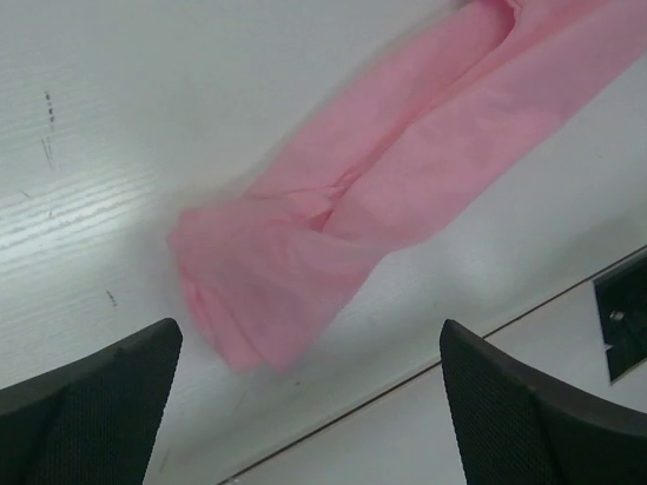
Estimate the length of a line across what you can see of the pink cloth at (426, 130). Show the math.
Real size ≈ 13.5 cm
Opposite edges: (373, 69), (480, 192)
Size in the image = √((480 - 373)² + (192 - 69)²) = 163 px
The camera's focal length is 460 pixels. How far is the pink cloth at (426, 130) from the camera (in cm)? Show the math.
Distance from the camera = focal length × real size / size in the image = 460 × 13.5 / 163 = 38.1 cm
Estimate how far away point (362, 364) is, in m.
0.399
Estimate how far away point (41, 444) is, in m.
0.077
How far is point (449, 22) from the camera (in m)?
0.388
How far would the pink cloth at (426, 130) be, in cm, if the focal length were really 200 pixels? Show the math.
Distance from the camera = focal length × real size / size in the image = 200 × 13.5 / 163 = 16.6 cm
